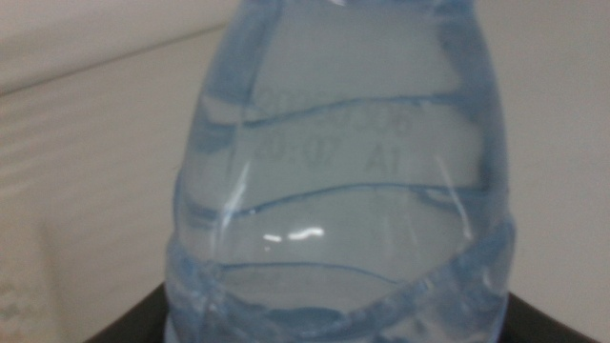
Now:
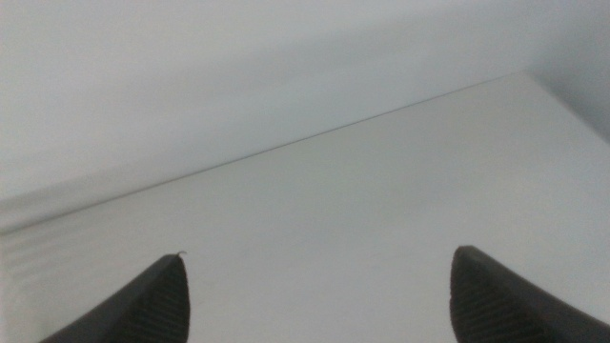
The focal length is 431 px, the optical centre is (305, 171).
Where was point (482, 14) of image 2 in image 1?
out of view
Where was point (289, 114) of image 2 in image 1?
out of view
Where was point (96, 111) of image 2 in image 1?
out of view
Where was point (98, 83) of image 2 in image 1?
out of view
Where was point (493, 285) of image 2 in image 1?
on the gripper
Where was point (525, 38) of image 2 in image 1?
out of view
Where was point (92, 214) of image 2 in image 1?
[82, 86]
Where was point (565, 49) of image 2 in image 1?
out of view
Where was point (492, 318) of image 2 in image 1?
on the gripper
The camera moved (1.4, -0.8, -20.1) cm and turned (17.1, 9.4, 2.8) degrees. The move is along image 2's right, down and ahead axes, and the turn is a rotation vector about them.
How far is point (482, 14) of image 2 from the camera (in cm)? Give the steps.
In image 1: out of view, so can't triangulate
Depth ≈ 62.0 cm
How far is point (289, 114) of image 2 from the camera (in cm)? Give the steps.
In image 1: out of view, so can't triangulate
Depth ≈ 59.8 cm
